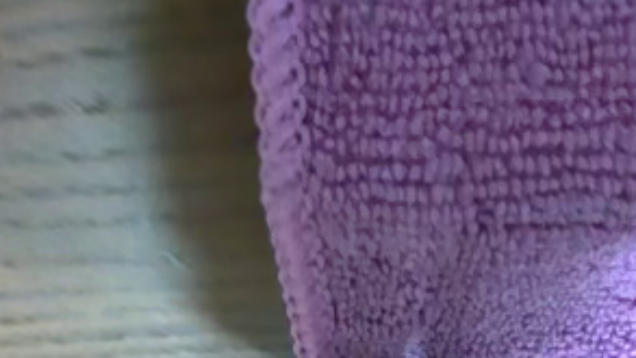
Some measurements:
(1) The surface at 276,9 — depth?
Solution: 2.7 inches.
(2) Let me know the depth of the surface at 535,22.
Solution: 2.6 inches.
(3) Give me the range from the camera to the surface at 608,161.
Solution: 2.8 inches.
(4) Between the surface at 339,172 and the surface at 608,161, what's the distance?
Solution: 1.1 inches.
